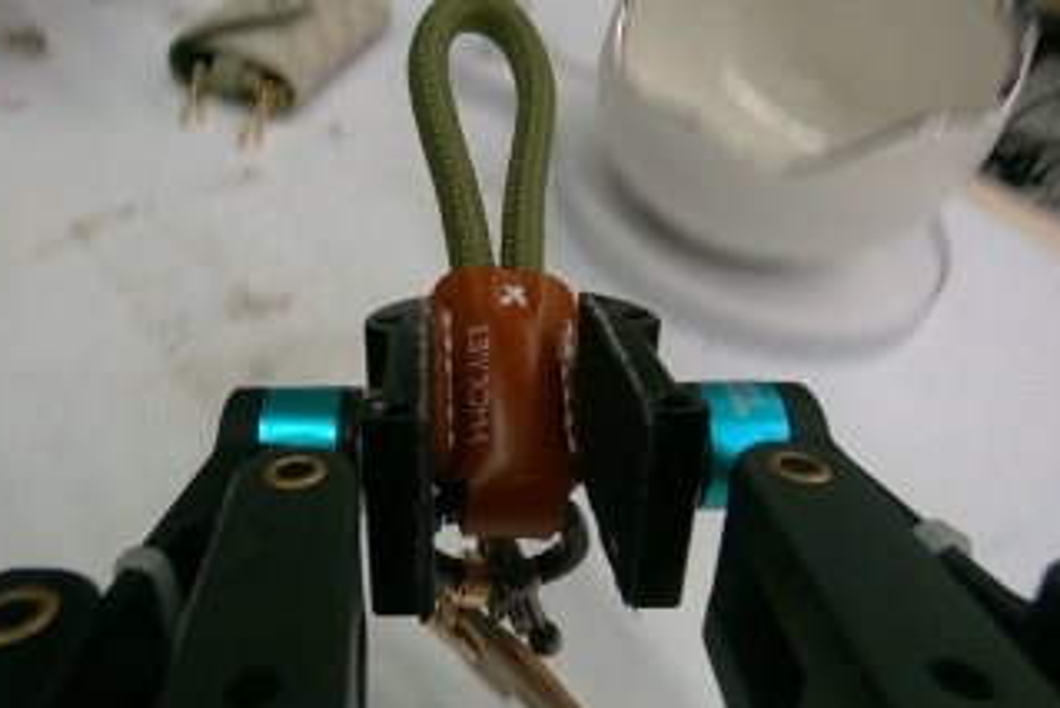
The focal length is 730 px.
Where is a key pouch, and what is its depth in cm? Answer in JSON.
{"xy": [290, 41], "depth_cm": 31.9}
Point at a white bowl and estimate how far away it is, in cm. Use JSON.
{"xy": [802, 114], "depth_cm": 30.1}
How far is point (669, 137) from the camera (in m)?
0.235
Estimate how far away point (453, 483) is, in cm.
10.8
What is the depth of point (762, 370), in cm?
25.9
